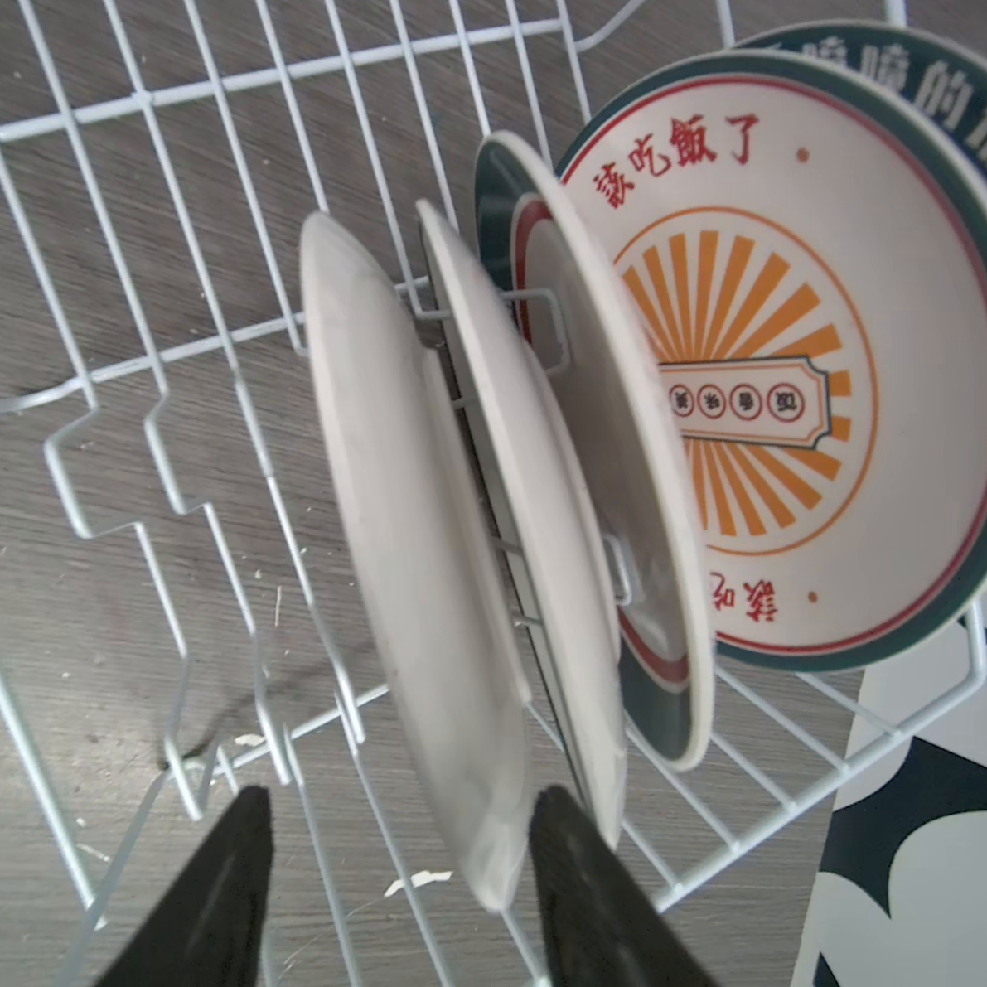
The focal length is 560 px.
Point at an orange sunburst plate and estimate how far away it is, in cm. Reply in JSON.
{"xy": [767, 379], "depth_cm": 16.1}
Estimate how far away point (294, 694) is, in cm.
25.1
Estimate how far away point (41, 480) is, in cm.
21.7
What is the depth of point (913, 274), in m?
0.13
